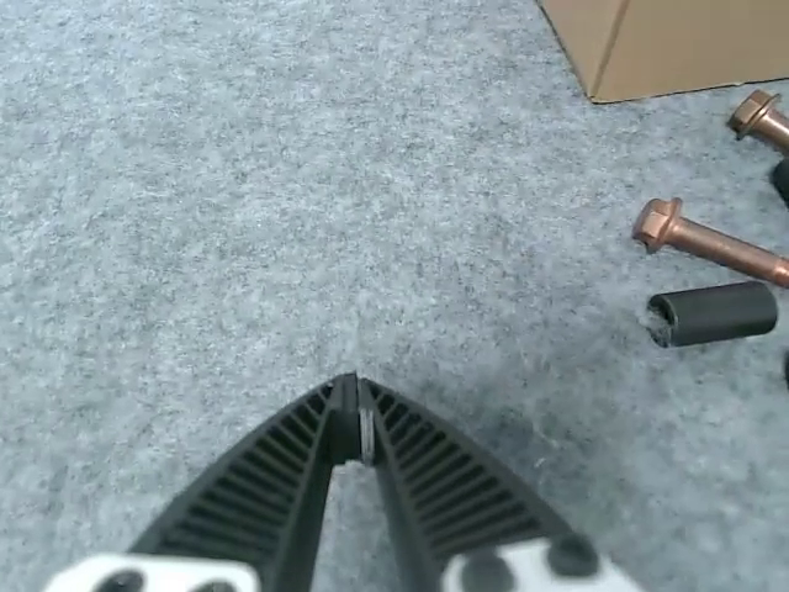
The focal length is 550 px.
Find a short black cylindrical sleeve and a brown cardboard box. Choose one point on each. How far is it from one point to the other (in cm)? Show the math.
Short black cylindrical sleeve: pixel (719, 313), depth: about 17.6 cm
Brown cardboard box: pixel (631, 48), depth: about 21.6 cm
Offset across the image: about 10.2 cm
Depth offset = 21.6 - 17.6 = 4.0 cm
Total distance = sqrt(offset across the image^2 + depth offset^2) = sqrt(10.2^2 + 4.0^2) = 11.0 cm
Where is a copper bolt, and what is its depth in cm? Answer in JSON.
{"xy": [757, 117], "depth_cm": 22.0}
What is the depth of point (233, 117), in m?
0.247
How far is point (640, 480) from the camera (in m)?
0.167
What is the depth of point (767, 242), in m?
0.207
